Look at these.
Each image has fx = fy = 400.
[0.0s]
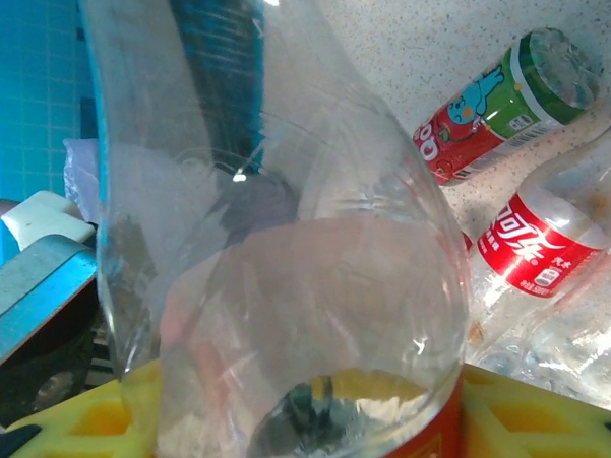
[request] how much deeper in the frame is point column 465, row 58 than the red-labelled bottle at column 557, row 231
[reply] around 12.3 cm
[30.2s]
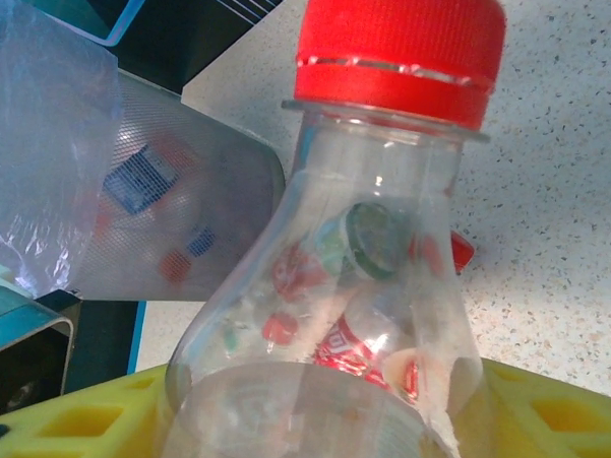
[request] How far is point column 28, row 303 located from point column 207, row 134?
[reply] around 31.7 cm
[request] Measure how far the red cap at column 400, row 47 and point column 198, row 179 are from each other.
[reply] around 33.7 cm
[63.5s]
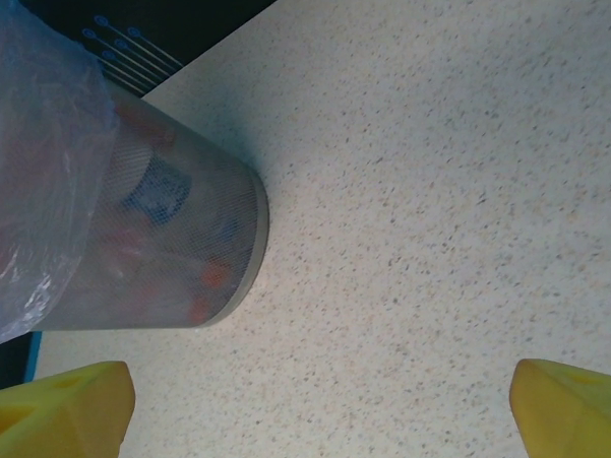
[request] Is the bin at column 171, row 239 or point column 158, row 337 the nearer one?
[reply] the bin at column 171, row 239
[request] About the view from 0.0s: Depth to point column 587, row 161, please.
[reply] around 25.6 cm
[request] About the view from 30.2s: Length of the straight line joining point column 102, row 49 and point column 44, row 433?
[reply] around 37.4 cm
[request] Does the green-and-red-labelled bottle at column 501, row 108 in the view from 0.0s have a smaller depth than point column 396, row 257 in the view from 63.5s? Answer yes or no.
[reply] yes
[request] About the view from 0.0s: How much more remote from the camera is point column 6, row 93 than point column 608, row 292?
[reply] around 36.8 cm
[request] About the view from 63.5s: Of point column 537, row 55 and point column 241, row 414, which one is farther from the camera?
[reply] point column 241, row 414
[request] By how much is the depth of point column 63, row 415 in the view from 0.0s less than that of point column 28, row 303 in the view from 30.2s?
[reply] 3.7 cm
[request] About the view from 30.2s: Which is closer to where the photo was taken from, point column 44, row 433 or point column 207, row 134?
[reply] point column 44, row 433
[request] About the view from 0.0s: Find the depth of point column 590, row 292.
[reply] around 26.0 cm
